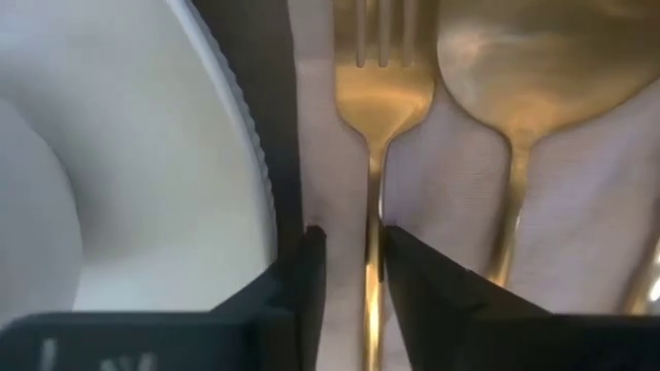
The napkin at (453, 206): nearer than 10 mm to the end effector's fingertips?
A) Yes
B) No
B) No
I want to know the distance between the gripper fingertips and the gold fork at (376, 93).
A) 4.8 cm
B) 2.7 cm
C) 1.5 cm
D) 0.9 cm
A) 4.8 cm
